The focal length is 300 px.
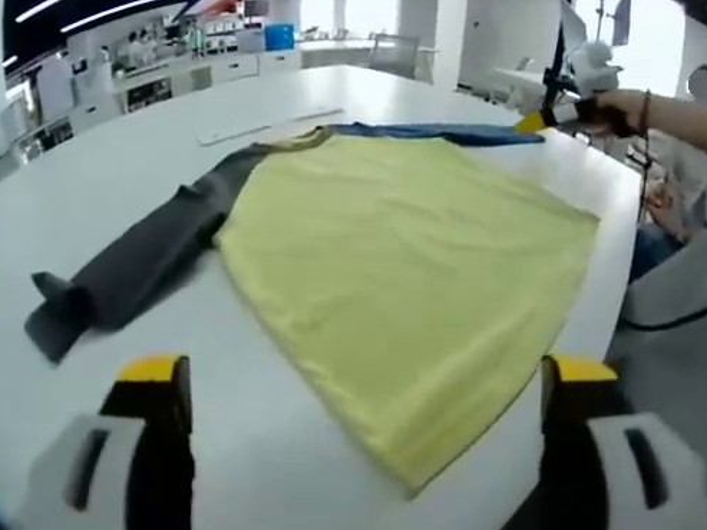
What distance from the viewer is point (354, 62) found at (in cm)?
267.4

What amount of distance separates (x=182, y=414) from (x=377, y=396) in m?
0.12

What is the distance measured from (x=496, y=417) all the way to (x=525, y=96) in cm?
258.6

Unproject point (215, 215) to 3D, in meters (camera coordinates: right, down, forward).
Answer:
(-0.141, -0.048, 0.283)

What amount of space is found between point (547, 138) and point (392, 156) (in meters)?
0.43

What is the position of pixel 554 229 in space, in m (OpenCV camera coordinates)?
(0.226, -0.035, 0.285)

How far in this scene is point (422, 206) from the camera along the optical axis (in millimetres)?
312

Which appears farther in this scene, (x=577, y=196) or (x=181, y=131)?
(x=181, y=131)

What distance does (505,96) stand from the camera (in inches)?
94.98

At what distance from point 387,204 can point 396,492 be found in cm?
26.5

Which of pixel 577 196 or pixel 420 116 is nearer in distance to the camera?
pixel 577 196

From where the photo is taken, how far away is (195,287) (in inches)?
9.23

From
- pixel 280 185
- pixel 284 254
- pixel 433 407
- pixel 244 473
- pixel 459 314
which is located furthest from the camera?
pixel 280 185

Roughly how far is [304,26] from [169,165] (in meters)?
6.38

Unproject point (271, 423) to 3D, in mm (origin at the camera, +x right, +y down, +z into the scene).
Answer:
(-48, 93, 154)

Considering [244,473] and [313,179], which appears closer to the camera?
[244,473]

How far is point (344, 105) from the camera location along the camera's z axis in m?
0.60

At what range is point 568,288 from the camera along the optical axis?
0.22 metres

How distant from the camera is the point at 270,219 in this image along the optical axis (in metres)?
0.29

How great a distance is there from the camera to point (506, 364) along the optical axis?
0.18m

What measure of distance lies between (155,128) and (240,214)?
504mm

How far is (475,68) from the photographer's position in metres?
3.75

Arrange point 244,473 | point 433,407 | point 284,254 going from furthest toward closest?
1. point 284,254
2. point 433,407
3. point 244,473
